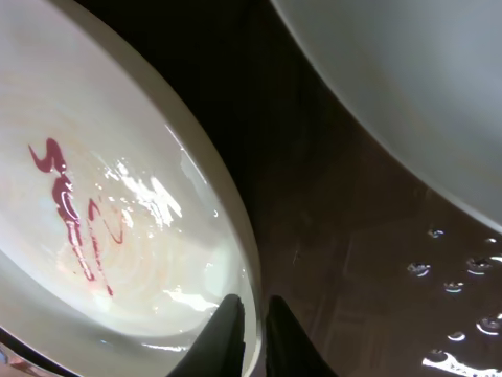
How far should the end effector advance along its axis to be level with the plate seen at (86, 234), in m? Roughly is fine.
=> approximately 0.05 m
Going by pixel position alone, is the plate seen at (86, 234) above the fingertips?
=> yes
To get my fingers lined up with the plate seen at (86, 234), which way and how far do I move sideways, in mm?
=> left: 69 mm
